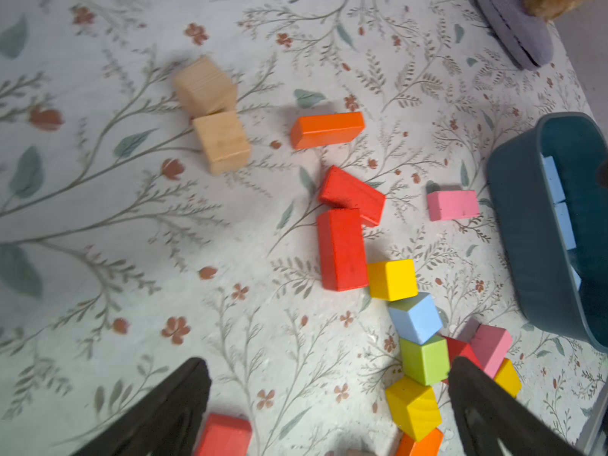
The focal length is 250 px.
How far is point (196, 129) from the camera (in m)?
0.171
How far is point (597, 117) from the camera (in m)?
0.520
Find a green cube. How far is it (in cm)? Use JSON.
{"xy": [425, 360], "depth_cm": 21.0}
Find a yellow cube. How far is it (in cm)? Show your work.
Pixel: (391, 280)
Edge pixels: (390, 261), (395, 300)
Apparent span = sqrt((395 - 390)^2 + (300 - 261)^2) = 39 px
Real span ≈ 3.0 cm
Distance = focal length * real span / apparent span = 250 * 3.0 / 39 = 19.2 cm
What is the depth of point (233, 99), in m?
0.186
